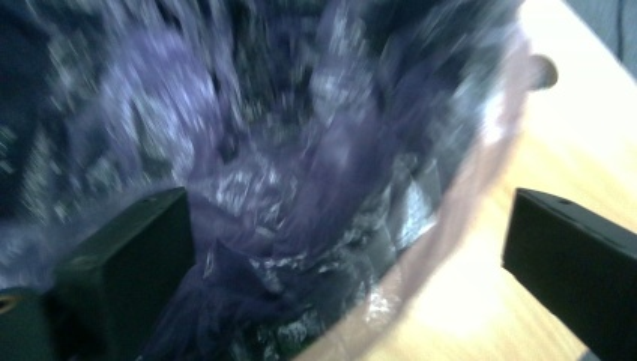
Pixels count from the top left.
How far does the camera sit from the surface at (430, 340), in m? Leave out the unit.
0.331

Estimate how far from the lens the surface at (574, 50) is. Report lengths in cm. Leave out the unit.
37.9

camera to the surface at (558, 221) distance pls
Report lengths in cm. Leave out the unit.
7.3

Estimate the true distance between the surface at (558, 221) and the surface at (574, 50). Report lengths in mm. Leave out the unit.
425

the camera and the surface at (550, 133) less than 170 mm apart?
no

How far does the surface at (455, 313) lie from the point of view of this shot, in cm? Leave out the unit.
34.0

